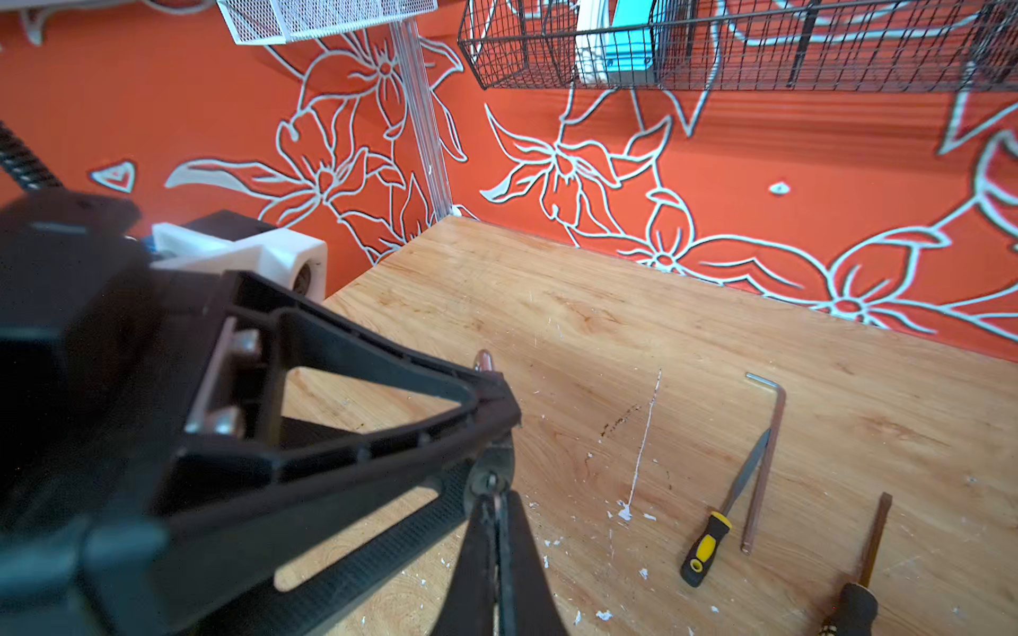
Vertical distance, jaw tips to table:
26 centimetres
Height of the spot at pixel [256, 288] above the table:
31 centimetres
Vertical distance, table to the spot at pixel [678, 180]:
13 centimetres
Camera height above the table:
35 centimetres
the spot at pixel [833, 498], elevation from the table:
0 centimetres
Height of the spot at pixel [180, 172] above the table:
24 centimetres
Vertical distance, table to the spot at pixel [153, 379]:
32 centimetres
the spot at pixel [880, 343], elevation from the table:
0 centimetres
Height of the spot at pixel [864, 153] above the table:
18 centimetres
